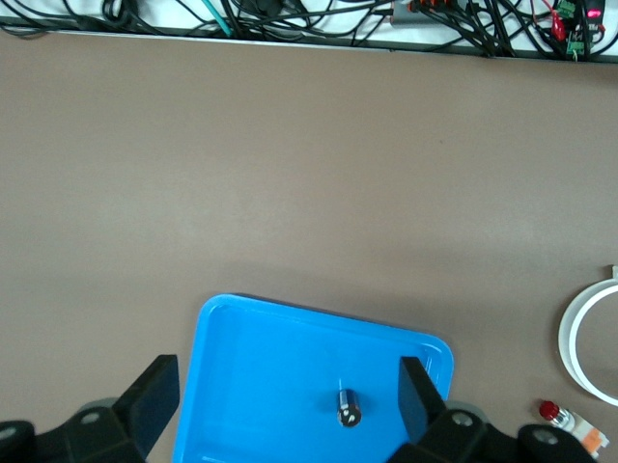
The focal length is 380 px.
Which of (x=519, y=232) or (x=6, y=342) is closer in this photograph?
(x=519, y=232)

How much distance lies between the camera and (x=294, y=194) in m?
0.512

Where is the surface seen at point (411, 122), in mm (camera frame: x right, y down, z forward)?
(135, -153, 505)

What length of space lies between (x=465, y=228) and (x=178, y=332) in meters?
0.420

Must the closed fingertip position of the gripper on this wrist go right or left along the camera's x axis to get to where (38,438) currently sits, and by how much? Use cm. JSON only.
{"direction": "left", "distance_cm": 6.5}

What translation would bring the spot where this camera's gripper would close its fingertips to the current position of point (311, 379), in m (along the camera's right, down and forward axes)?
(0.009, 0.134, 0.345)

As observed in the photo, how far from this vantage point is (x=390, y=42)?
50.9 cm

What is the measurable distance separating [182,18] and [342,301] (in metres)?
0.452

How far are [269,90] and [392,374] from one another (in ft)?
1.388

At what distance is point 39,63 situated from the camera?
0.529 m

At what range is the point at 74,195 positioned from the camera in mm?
526

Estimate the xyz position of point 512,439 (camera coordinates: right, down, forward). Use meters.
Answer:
(0.056, 0.057, 0.104)

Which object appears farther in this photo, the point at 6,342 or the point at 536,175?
the point at 6,342

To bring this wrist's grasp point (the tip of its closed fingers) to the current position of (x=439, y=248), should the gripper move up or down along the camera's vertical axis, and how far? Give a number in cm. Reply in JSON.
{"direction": "up", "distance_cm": 4.5}

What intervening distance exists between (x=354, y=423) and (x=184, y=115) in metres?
0.465

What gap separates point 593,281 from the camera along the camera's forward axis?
0.494m

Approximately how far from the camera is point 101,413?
10.6 centimetres

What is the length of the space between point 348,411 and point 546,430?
0.398 meters

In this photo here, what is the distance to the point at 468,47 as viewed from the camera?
1.652ft

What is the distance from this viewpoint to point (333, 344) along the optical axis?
0.508 metres

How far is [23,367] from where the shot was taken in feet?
1.741

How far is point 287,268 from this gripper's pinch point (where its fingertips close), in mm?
350

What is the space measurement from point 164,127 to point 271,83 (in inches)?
6.37

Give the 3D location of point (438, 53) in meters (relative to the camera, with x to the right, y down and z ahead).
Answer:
(0.172, -0.247, 0.504)
